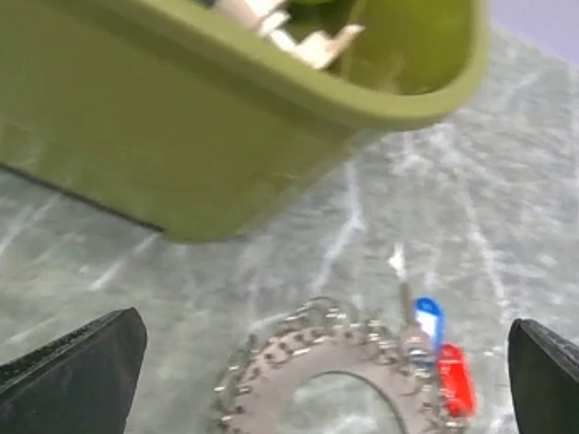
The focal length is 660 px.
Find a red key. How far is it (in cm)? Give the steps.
Position in the image: (456, 379)
Opposite edges: (447, 345), (465, 416)
Size in pixels = √((465 − 447)² + (416 − 345)²) = 73 px
Actual size ≈ 4.6 cm
Distance = focal length × actual size ÷ size in pixels = 660 × 4.6 ÷ 73 = 41.6 cm
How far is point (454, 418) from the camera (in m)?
0.41
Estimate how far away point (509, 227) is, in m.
0.52
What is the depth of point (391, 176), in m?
0.47
